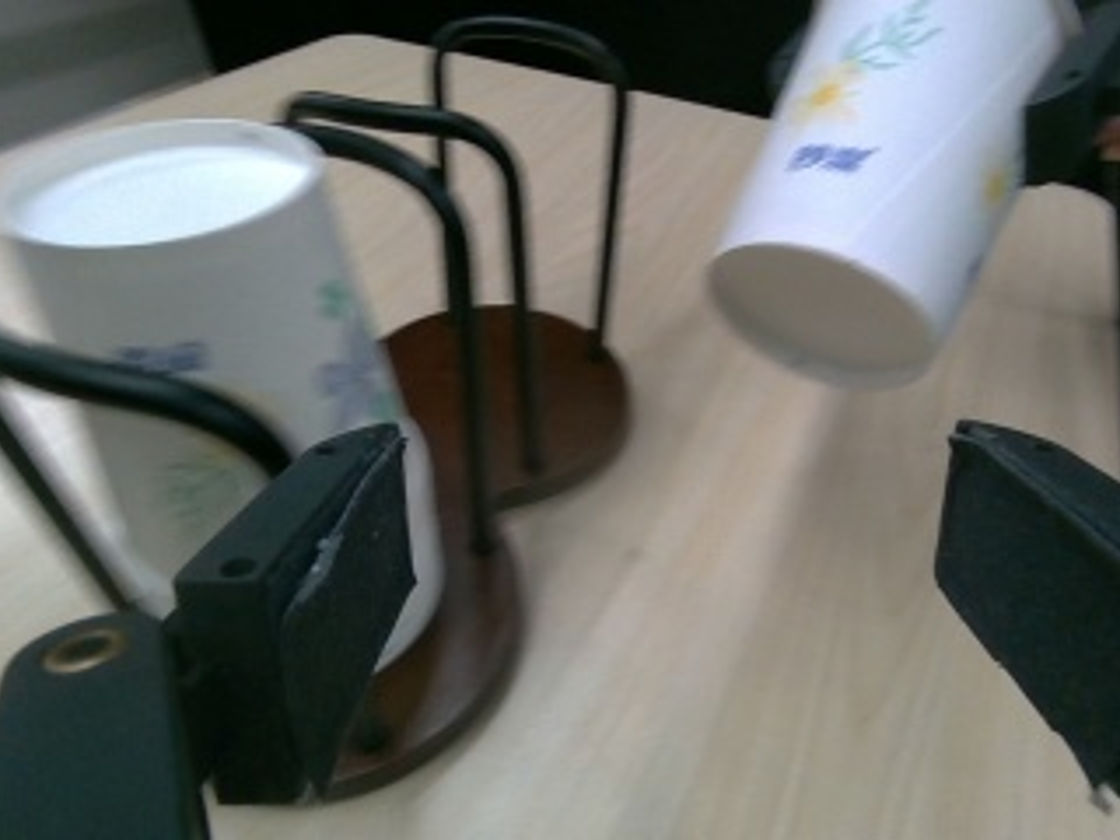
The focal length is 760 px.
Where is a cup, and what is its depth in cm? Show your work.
Location: (883, 183)
Edges: (775, 119), (1004, 215)
Size in pixels = sqrt((1004 - 775)^2 + (215 - 119)^2) = 248 px
Real size ≈ 5.3 cm
Depth = focal length * real size / size in pixels = 760 * 5.3 / 248 = 16.2 cm
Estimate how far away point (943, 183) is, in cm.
15.0
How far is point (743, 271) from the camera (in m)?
0.164
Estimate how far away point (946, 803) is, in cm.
19.2
